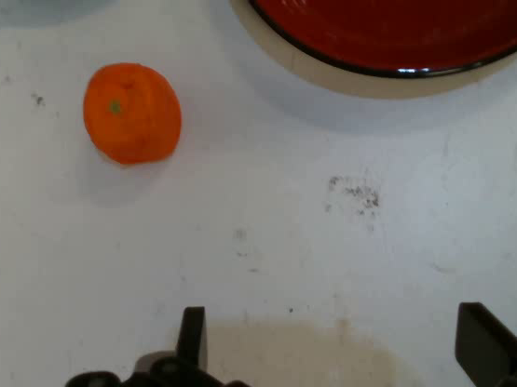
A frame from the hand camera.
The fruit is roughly 7 centimeters across.
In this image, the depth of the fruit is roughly 34 centimeters.
